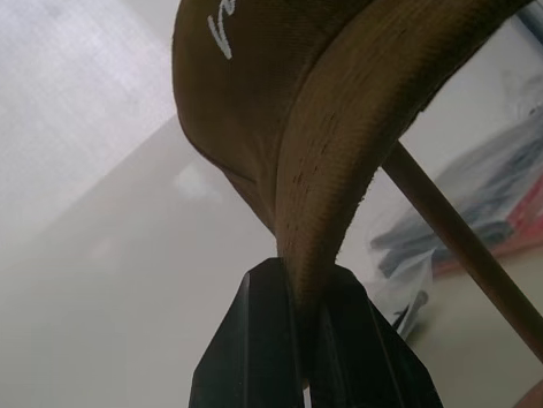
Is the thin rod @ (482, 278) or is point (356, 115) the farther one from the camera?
the thin rod @ (482, 278)
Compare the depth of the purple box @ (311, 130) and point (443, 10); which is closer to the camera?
purple box not found
